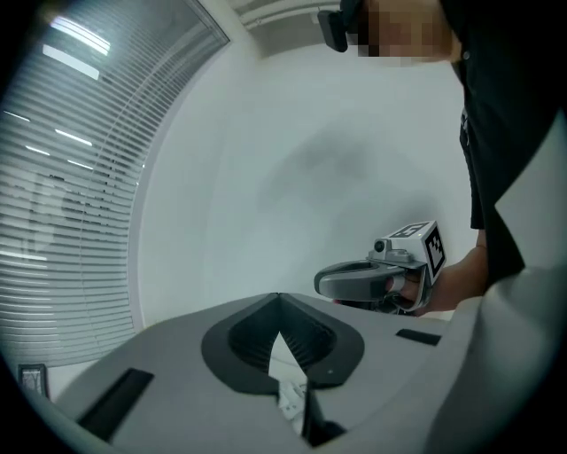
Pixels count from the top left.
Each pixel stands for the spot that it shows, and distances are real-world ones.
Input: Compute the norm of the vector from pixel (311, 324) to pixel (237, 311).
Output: 4.5 centimeters.
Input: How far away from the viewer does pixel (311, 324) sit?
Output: 6.9 centimeters.
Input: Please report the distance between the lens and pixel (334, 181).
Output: 40.0 centimeters.
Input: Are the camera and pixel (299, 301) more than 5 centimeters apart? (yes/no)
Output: Yes.
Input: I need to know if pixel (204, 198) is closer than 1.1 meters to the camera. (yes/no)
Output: Yes.
